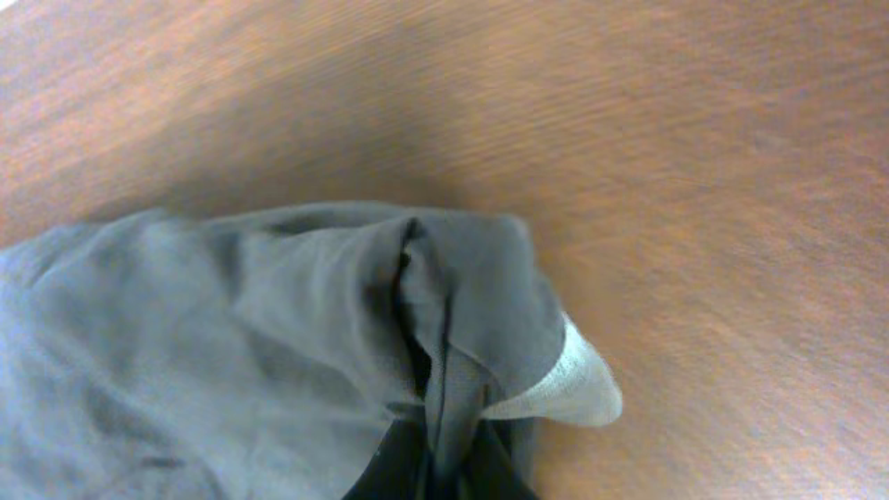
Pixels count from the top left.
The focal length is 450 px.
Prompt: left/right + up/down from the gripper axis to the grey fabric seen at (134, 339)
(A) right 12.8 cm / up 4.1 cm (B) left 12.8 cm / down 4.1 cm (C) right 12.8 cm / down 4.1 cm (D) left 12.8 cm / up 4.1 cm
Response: B

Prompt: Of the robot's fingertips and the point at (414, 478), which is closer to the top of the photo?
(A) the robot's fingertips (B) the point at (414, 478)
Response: A

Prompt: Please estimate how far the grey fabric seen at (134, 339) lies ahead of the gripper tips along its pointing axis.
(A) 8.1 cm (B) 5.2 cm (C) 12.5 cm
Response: A

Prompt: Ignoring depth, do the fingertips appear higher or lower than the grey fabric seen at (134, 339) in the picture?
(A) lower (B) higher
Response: A

